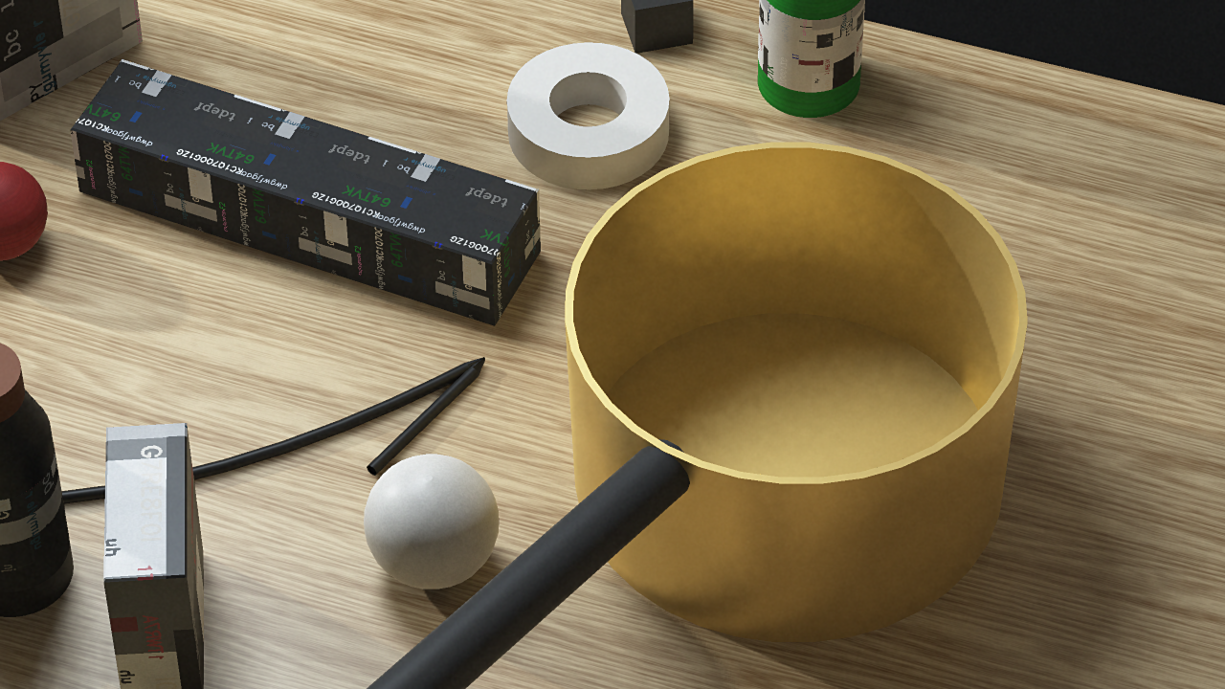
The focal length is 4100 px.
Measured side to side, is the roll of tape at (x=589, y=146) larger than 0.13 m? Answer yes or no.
no

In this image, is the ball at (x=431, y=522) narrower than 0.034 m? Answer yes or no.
no

